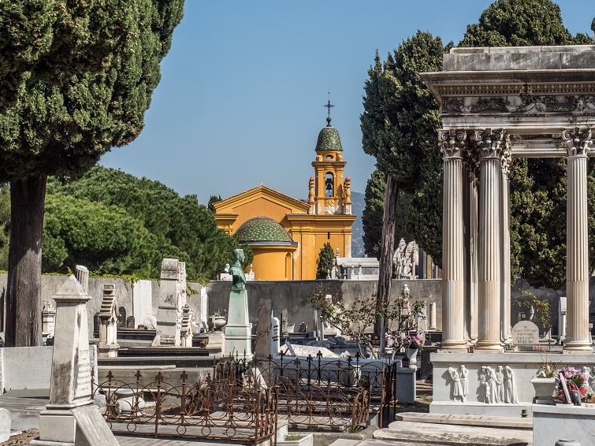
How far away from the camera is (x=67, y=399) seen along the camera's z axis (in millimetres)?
11920

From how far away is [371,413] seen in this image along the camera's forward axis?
17240 mm

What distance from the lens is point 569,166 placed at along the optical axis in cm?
1901

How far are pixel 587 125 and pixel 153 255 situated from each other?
33955 millimetres

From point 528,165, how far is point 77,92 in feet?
56.4

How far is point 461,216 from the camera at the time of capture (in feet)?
62.9

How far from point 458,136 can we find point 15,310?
29.7ft

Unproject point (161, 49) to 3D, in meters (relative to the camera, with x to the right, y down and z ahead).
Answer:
(-2.91, -3.73, 22.52)

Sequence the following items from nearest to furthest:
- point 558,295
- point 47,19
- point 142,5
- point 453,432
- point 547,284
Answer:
point 47,19 < point 453,432 < point 142,5 < point 547,284 < point 558,295

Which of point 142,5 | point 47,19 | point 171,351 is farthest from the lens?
point 171,351

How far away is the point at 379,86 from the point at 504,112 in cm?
1670

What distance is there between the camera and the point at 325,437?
15.4 meters

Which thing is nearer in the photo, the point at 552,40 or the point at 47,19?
the point at 47,19

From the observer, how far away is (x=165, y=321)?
28.8 metres

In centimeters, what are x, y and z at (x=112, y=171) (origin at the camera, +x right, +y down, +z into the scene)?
(-1109, -309, 6276)

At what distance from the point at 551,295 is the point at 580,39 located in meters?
11.8

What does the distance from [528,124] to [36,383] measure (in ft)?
31.7

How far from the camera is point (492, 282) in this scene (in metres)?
18.7

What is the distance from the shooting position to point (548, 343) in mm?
25180

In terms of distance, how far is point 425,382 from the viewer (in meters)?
25.4

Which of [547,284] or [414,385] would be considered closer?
[414,385]

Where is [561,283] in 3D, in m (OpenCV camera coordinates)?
(8.30, 1.90, 32.99)

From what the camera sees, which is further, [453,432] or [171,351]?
[171,351]
